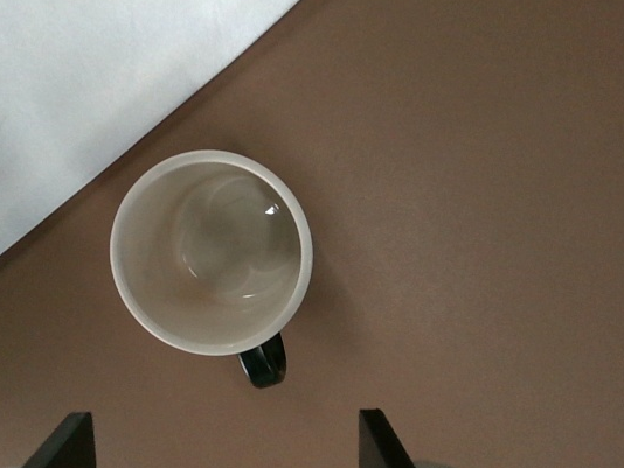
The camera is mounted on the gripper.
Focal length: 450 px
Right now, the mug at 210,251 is 144 millimeters from the gripper tips.
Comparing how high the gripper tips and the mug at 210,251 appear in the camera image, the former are lower.
